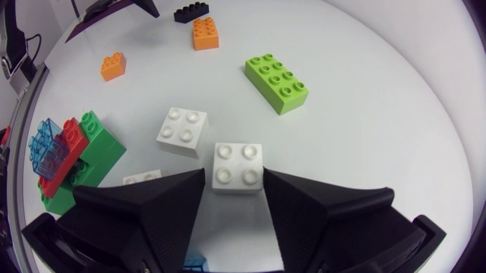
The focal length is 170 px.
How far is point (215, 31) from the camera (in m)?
0.194
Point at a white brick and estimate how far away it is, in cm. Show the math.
Pixel: (238, 167)
Endpoints: (213, 167), (263, 168)
Span in pixels = √((263 − 213)² + (168 − 167)²) = 50 px
Physical span ≈ 3.2 cm
Depth = focal length × physical span / span in pixels = 170 × 3.2 / 50 = 10.9 cm
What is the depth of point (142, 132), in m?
0.141
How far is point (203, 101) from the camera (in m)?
0.160
